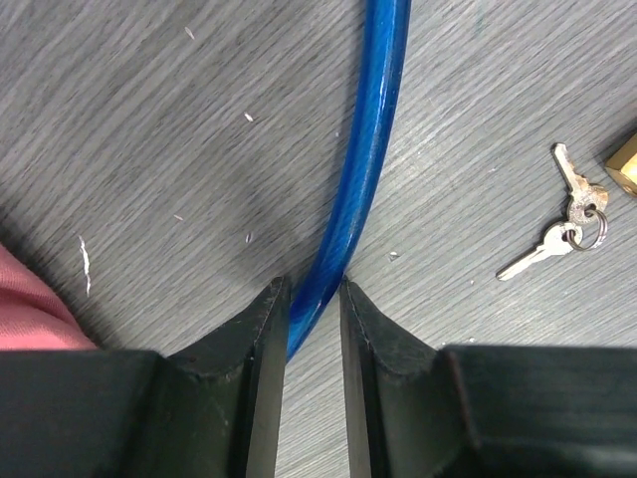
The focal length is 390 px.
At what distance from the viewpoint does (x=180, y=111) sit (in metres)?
0.12

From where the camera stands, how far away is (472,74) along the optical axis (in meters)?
0.12

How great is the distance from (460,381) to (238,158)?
108 millimetres

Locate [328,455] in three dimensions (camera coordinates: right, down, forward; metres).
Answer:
(0.005, 0.114, 0.205)

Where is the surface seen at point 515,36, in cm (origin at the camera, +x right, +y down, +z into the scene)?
(5.7, -5.9, 11.2)

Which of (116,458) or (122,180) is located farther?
(122,180)

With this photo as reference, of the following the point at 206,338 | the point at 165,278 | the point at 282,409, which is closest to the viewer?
the point at 206,338

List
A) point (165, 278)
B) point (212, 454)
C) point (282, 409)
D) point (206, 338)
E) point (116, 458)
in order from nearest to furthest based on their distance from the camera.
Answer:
point (116, 458) → point (212, 454) → point (206, 338) → point (165, 278) → point (282, 409)

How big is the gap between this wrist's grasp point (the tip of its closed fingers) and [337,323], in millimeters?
23

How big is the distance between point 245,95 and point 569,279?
0.14 m

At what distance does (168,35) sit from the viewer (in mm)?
108

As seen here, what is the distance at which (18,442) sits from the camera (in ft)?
0.10

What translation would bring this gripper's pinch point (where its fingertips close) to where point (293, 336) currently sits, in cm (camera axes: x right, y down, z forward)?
(-0.8, 2.0, 0.3)

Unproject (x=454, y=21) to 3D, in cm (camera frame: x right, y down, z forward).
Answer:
(3.8, -6.2, 11.0)

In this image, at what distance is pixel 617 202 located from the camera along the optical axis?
0.14 meters

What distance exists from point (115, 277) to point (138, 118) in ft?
0.20

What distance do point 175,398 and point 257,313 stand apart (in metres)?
0.07

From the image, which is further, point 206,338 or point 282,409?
point 282,409

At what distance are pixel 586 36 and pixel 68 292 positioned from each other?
195mm

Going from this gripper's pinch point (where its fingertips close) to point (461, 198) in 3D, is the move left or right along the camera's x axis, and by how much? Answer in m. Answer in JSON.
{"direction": "right", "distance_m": 0.052}

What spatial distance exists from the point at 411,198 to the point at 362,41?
0.173 ft

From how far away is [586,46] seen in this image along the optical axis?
0.375ft

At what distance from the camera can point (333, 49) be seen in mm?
112

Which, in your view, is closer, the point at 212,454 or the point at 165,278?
the point at 212,454

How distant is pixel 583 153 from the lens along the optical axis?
0.13 m

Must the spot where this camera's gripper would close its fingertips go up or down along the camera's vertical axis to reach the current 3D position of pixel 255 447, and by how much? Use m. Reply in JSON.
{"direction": "down", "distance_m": 0.021}

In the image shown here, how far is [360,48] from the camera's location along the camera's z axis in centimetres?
11.2
